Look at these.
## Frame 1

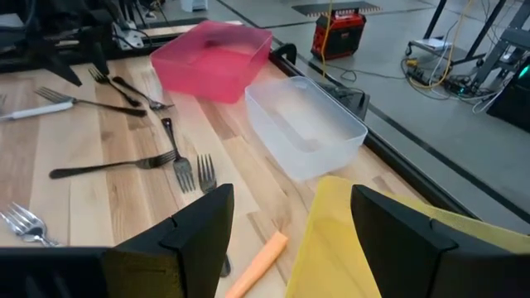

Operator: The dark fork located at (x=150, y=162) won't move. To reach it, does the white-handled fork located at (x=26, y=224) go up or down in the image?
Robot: up
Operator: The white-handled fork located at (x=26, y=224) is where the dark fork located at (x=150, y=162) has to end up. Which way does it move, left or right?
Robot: left
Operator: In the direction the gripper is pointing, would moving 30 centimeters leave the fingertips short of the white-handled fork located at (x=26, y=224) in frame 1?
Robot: No
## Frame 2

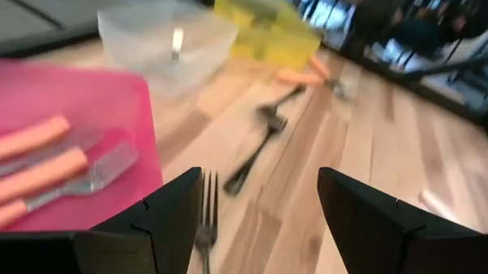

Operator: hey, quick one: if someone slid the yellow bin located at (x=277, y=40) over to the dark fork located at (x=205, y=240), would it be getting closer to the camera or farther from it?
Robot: closer
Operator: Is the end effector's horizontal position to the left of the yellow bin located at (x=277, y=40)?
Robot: Yes
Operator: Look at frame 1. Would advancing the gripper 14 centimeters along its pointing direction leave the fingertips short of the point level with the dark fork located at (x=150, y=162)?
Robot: Yes
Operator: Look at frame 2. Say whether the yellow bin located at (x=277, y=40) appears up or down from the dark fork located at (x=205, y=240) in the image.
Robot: up
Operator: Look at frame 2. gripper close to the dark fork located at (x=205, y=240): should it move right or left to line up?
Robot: left
